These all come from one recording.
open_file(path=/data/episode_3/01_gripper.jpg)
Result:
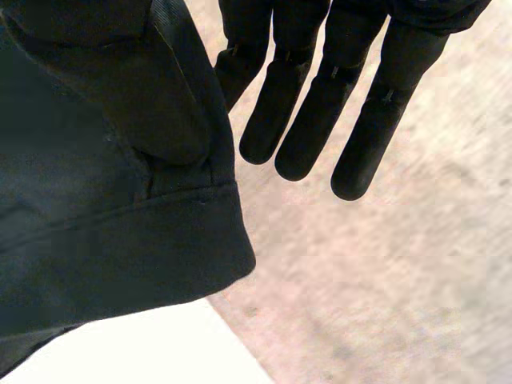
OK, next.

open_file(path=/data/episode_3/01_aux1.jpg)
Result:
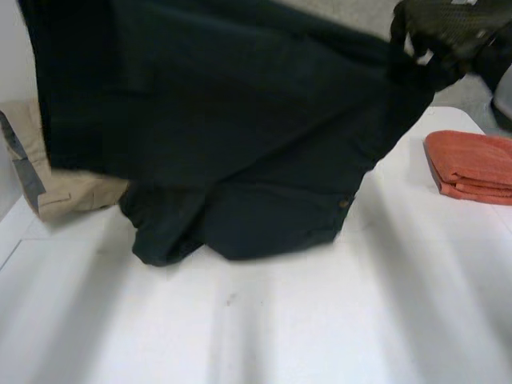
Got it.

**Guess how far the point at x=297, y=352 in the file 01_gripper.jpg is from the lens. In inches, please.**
About 25.4 in

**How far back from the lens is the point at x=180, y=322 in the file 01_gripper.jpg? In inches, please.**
About 23.8 in

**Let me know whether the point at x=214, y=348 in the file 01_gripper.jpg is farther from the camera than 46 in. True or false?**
False

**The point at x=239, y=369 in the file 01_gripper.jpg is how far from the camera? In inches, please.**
About 24.2 in

